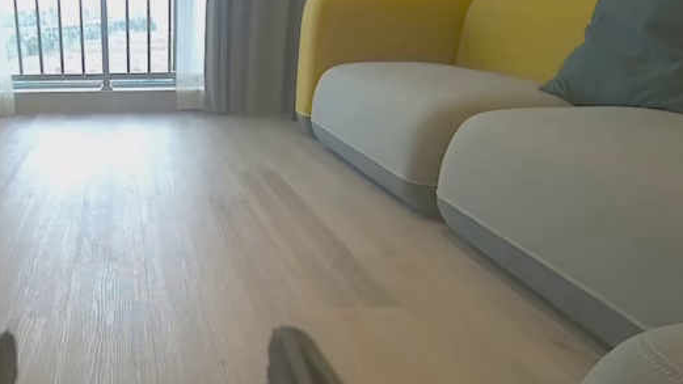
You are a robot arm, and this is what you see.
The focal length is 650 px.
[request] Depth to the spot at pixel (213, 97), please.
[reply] 11.6ft
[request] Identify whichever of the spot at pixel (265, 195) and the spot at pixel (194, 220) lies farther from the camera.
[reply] The spot at pixel (265, 195)
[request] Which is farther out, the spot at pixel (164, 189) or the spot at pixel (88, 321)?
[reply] The spot at pixel (164, 189)
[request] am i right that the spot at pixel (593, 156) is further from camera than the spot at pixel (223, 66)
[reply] No
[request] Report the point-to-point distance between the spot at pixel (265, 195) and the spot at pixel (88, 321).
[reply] 3.2ft
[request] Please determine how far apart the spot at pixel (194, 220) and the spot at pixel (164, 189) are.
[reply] 1.1ft
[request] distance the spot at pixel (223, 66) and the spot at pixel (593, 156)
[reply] 8.2ft
